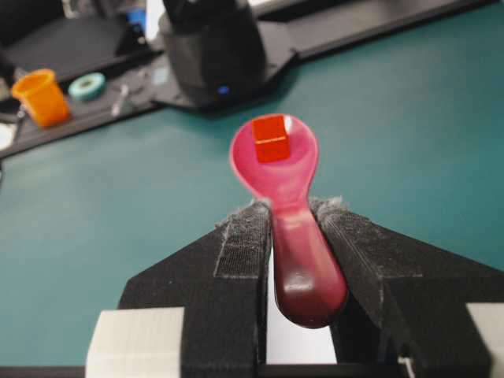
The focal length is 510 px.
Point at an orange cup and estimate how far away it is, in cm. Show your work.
Pixel: (37, 90)
Opposite edges: (29, 74), (51, 125)
Apparent size = √((51 - 29)² + (125 - 74)²) = 56 px
True size ≈ 7.6 cm
Depth = focal length · true size / apparent size = 510 · 7.6 / 56 = 69.2 cm
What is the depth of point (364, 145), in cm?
52.7
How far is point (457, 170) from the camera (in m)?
0.467
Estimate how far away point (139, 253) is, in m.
0.492
